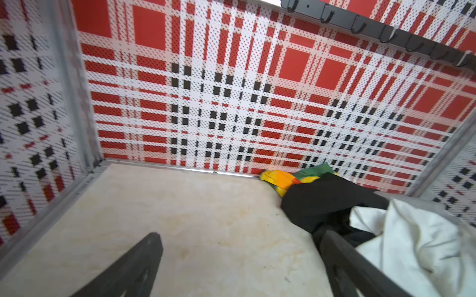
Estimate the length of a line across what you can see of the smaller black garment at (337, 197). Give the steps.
True size: about 21.0 cm
Opposite edges: (286, 215), (366, 187)
Apparent size = sqrt((366 - 286)^2 + (215 - 187)^2) = 85 px
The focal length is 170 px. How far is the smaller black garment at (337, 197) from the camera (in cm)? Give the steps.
Distance = focal length * true size / apparent size = 170 * 21.0 / 85 = 42.0 cm
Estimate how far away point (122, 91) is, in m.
0.438
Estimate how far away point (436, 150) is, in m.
0.638
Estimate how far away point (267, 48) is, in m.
0.429
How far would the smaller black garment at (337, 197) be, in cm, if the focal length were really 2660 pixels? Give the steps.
Distance = focal length * true size / apparent size = 2660 * 21.0 / 85 = 657.2 cm
